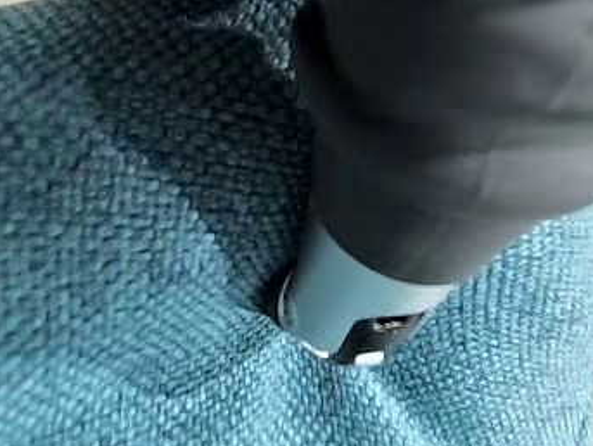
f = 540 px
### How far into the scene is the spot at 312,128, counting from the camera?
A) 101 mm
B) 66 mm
A

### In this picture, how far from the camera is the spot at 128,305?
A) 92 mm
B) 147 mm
A

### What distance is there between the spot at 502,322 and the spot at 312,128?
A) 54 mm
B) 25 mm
A

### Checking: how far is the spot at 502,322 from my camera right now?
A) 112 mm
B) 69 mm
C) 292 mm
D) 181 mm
A

